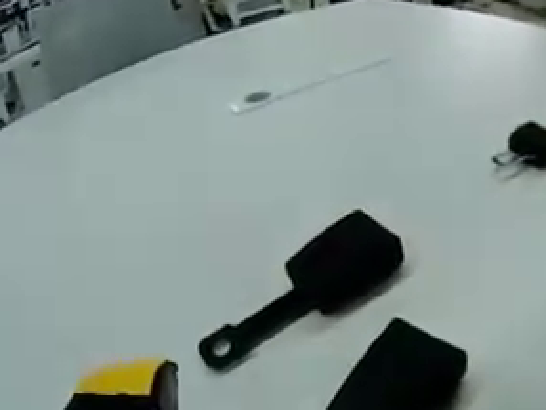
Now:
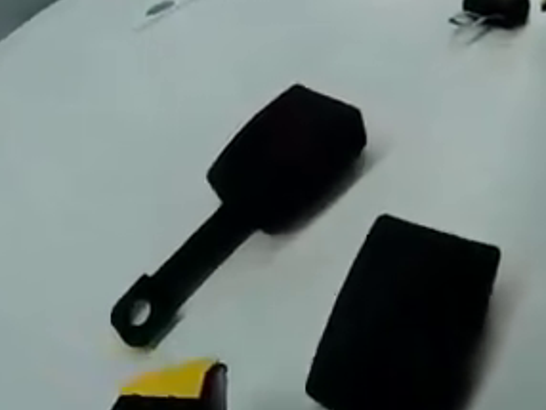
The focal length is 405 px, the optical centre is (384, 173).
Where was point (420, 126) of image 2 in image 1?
[448, 251]
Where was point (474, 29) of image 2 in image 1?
[513, 167]
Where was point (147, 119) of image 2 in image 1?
[241, 204]
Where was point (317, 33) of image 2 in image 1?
[386, 154]
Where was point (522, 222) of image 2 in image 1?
[503, 335]
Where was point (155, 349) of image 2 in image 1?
[228, 373]
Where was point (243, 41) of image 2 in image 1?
[325, 150]
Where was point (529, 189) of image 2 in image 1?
[516, 311]
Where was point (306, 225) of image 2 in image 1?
[350, 312]
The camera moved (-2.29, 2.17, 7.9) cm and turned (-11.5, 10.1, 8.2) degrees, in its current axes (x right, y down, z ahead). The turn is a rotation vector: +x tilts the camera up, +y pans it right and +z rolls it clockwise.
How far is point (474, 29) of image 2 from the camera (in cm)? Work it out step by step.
Same point in image 1: (513, 167)
Lens distortion: too large to triangulate
Depth by eye ≈ 32.1 cm
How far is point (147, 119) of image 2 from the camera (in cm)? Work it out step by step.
Same point in image 1: (241, 204)
Lens distortion: too large to triangulate
Depth by eye ≈ 25.9 cm
